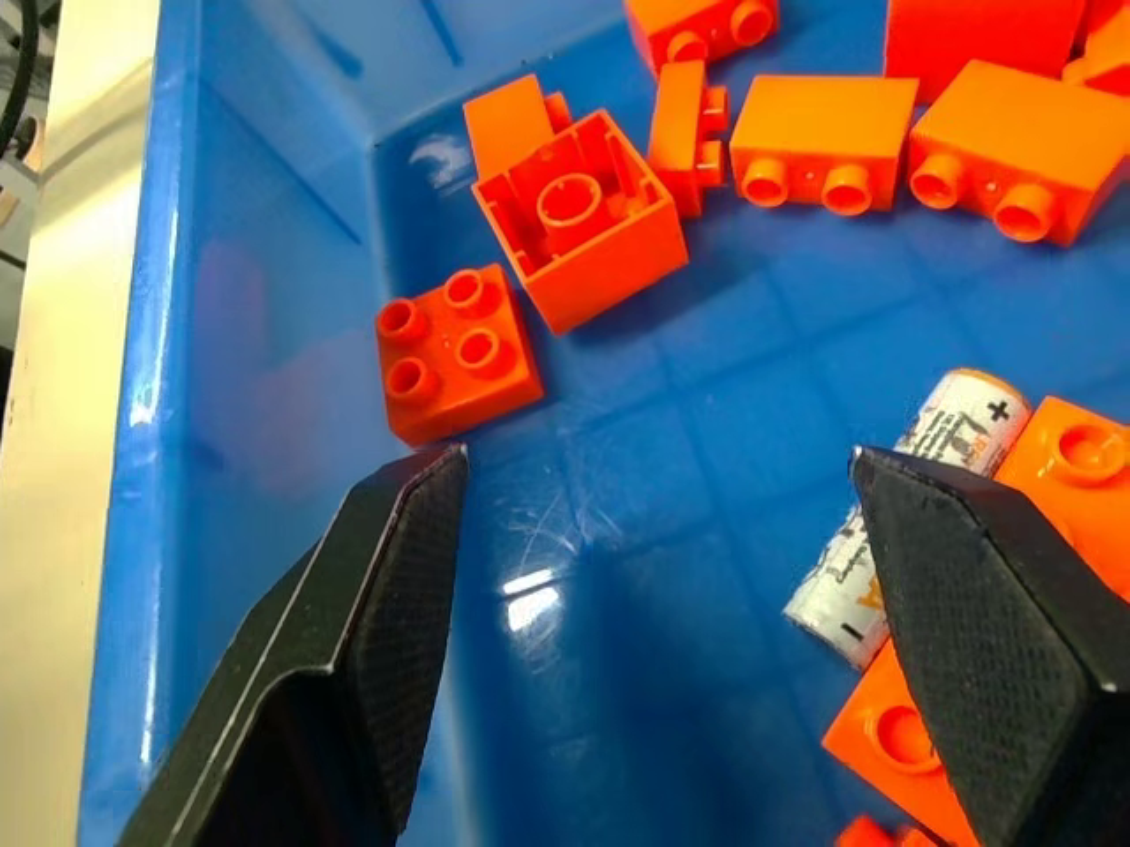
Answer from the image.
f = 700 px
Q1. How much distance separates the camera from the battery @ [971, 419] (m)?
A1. 0.108 m or so.

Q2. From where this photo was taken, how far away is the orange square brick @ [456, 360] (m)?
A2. Somewhere near 0.139 m.

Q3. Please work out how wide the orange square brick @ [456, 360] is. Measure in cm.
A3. Around 2.9 cm across.

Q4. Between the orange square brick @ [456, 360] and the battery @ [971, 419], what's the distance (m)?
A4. Roughly 0.091 m.

